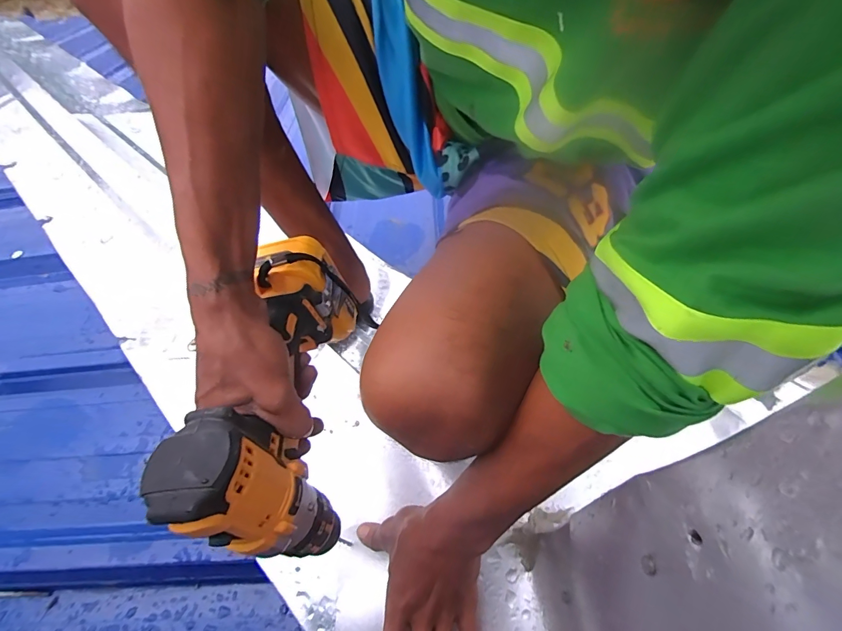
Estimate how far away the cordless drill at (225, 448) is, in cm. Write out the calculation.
Edge pixels: (293, 236), (245, 555)
Actual size: about 24.9 cm
Apparent size = sqrt((293 - 245)^2 + (555 - 236)^2) = 323 px
Focal length: about 400 px
Depth = focal length * actual size / apparent size = 400 * 24.9 / 323 = 30.8 cm
